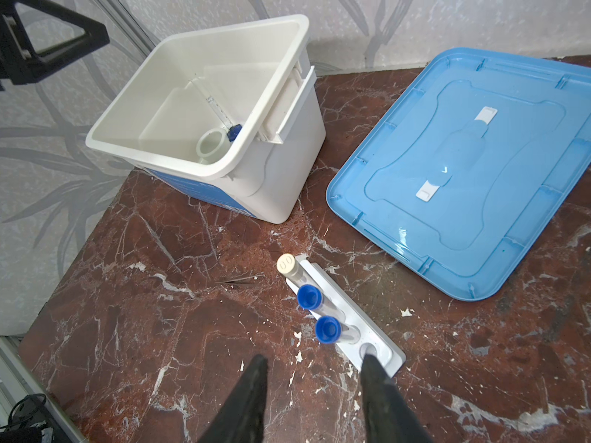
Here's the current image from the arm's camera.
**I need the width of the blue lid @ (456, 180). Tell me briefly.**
The width of the blue lid @ (456, 180) is 261 mm.

